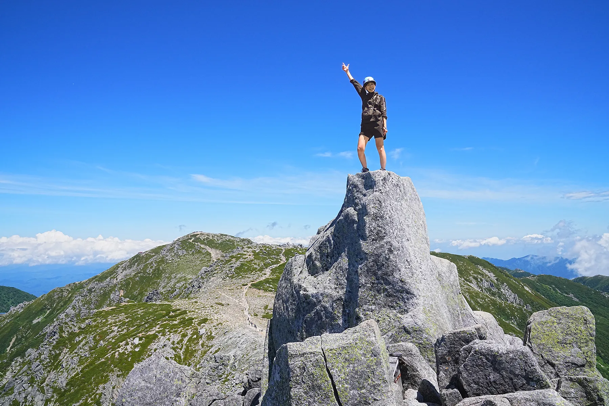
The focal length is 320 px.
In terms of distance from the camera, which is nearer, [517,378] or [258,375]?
[517,378]

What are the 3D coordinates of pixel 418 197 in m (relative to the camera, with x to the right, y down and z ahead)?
(7.87, -0.41, 22.19)

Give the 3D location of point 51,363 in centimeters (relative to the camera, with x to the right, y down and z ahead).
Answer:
(-6254, 3967, 7975)

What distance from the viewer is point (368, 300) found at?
1691 cm

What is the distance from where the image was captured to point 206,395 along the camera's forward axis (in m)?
22.0

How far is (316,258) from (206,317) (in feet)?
221

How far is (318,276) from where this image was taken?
19891mm

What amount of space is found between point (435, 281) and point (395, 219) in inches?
173

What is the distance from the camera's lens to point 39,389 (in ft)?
230

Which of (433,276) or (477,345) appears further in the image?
(433,276)

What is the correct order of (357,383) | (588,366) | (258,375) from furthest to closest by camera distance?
(258,375), (588,366), (357,383)

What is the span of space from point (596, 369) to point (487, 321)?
7.73 meters

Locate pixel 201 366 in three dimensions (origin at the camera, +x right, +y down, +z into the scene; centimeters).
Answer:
(-936, 1490, 2927)

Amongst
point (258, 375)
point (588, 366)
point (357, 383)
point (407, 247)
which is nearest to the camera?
point (357, 383)

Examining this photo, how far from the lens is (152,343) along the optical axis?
234ft

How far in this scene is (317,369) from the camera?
1038cm

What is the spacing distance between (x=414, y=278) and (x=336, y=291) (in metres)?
4.30

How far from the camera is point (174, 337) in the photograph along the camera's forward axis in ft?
228

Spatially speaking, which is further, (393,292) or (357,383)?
(393,292)

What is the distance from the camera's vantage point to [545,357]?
44.3 feet

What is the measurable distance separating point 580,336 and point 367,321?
31.3 feet

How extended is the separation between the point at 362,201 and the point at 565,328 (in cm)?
1104

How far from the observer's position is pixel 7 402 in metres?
68.5
